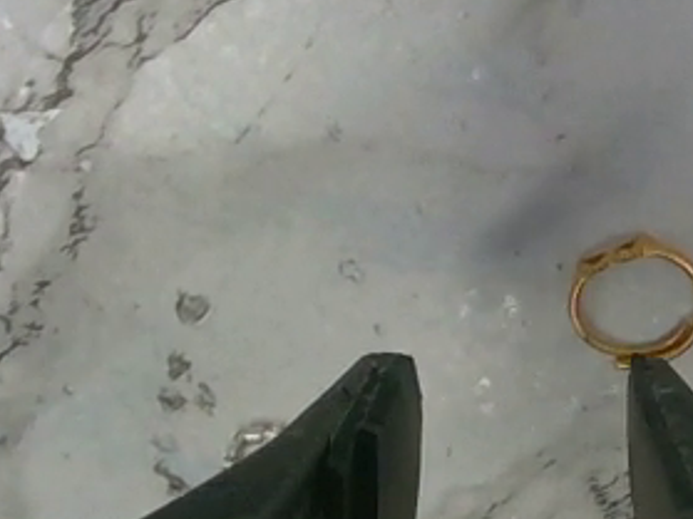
The estimated depth of the spot at [572, 147] from the camera is 16 centimetres.
The spot at [565, 33] is at a depth of 15 centimetres.
Measured from the camera, the spot at [371, 58] is 16 centimetres away.
Checking the spot at [105, 468] against the spot at [23, 83], the one with less depth is the spot at [23, 83].
The spot at [190, 338] appears at a camera distance of 19 centimetres.
